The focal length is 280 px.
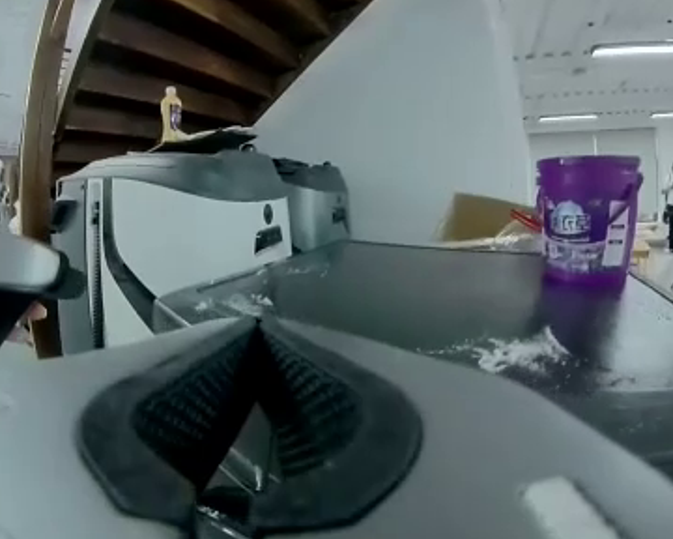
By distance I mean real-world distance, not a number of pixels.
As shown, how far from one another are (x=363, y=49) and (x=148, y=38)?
1.184m

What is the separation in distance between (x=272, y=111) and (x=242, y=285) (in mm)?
1669

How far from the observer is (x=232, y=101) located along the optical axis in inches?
60.49

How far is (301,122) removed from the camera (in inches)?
62.43

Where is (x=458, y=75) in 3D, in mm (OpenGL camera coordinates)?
(693, 932, -1235)

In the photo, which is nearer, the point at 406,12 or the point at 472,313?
the point at 472,313

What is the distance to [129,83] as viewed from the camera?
0.916 meters

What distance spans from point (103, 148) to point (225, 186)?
53.54 inches

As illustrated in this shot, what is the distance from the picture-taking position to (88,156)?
3.644ft

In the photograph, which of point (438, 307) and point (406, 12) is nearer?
point (438, 307)

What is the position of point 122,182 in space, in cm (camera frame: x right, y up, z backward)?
(-45.3, 16.3, -47.0)

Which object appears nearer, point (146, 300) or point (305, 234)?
point (146, 300)

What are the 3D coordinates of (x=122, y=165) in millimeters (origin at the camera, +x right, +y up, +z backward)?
(-484, 213, -491)

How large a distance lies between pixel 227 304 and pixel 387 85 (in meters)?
1.524

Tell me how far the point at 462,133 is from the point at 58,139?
2.101 metres

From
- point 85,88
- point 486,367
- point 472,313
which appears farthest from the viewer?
point 85,88

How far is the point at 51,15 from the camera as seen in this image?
1.805ft

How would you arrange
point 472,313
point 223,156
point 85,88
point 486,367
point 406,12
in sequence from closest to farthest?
point 486,367 → point 472,313 → point 223,156 → point 85,88 → point 406,12

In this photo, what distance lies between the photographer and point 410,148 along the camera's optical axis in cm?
142.4

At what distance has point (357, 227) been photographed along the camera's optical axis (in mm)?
1642

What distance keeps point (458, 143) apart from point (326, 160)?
741mm

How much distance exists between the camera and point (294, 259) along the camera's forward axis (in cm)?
53.3

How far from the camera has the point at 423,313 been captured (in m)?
0.324
